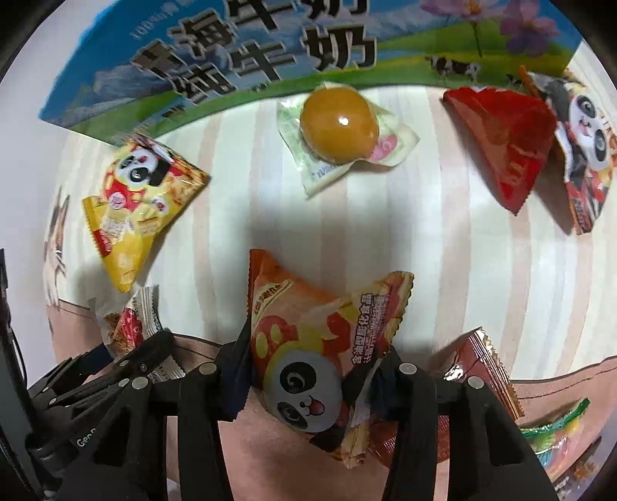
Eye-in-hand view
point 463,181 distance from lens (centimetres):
11
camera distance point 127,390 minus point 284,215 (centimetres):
-8
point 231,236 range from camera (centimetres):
14
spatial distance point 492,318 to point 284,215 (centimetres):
14
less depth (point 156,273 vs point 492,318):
point 492,318
